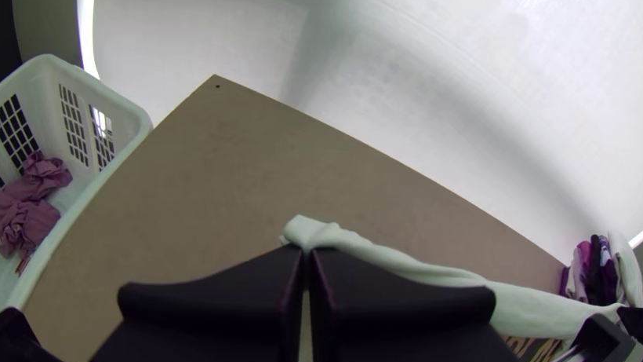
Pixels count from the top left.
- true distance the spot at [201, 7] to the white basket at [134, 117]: 22 cm
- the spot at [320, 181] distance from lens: 34 cm
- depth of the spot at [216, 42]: 40 cm
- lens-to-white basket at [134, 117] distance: 30 cm
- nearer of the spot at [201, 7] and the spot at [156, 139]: The spot at [156, 139]
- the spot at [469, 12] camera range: 29 cm
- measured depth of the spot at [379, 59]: 38 cm
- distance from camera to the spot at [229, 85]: 39 cm
